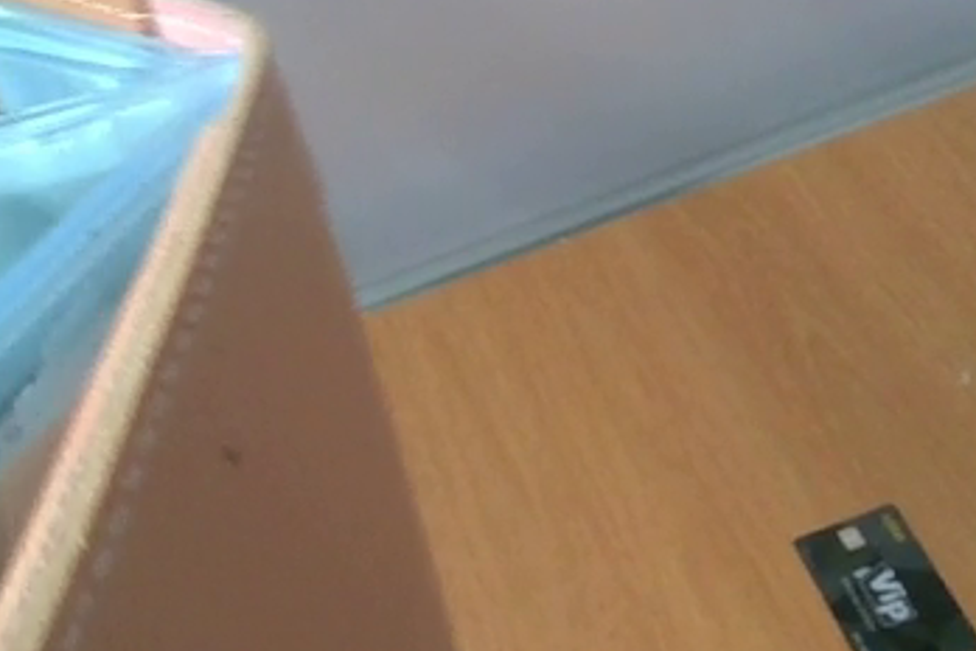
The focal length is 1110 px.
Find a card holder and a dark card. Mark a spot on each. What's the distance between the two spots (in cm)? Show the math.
Card holder: pixel (85, 629), depth ≈ 6.7 cm
Dark card: pixel (890, 601), depth ≈ 50.7 cm
Difference in the image plane ≈ 23.7 cm
Depth difference = 50.7 - 6.7 = 44.0 cm
Total distance = √(difference in the image plane² + depth difference²) = √(23.7² + 44.0²) = 50.0 cm
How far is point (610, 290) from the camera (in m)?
0.665
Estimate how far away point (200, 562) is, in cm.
8.1
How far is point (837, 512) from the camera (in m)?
0.541
